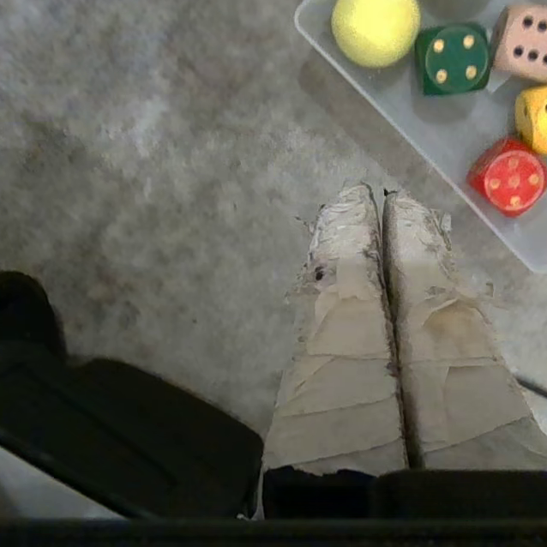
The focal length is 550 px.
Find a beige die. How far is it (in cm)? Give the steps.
Position in the image: (531, 35)
Edges: (522, 75), (542, 5)
Span in pixels = √((542 - 522)² + (75 - 5)²) = 73 px
True span ≈ 4.9 cm
Depth = focal length × true span / span in pixels = 550 × 4.9 / 73 = 36.9 cm
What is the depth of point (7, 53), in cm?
46.6
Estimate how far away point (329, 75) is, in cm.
45.6
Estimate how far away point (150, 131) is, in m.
0.475
